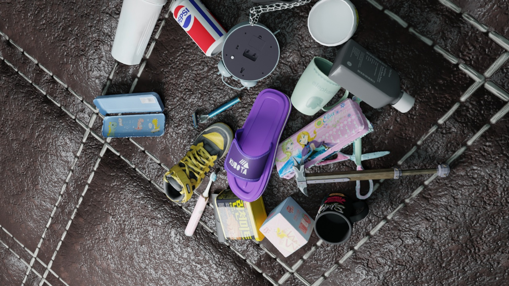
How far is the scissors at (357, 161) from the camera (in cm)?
82.8
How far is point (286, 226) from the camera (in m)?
0.847
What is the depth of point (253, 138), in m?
0.777
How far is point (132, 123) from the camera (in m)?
0.964
